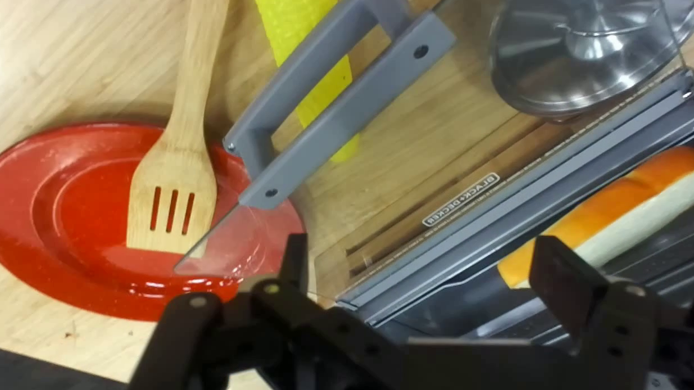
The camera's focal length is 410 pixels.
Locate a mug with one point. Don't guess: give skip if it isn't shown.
skip
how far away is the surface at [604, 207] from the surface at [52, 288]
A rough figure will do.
467 mm.
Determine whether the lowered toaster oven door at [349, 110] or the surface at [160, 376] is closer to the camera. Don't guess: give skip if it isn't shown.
The surface at [160, 376].
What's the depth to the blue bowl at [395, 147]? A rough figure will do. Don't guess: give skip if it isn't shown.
skip
